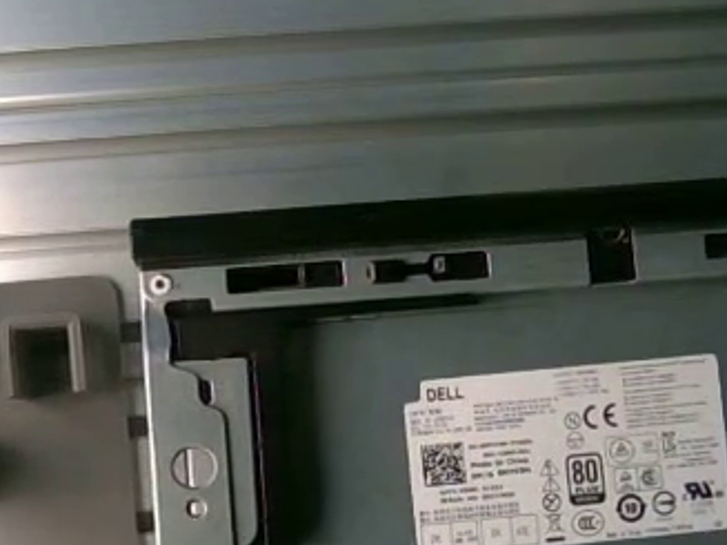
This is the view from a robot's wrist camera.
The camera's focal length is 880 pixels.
Prompt: Quick one: depth of pixel <218, 532>?
Response: Around 0.188 metres

Prompt: Are the camera and pixel <25, 323> separated by more than 0.49 metres? (yes/no)
Response: No

Prompt: How far is pixel <218, 532> located from the grey tray at <63, 539>?
Response: Around 0.183 metres

Prompt: What is the distance between pixel <25, 323> and pixel <170, 519>, measured point to point?
Response: Around 0.155 metres

Prompt: Compare the depth of pixel <492, 474> and the grey tray at <63, 539>; which is closer to the camera?
Response: Pixel <492, 474>

Prompt: Is pixel <445, 412> less than 0.09 metres out from the lens? (yes/no)
Response: No

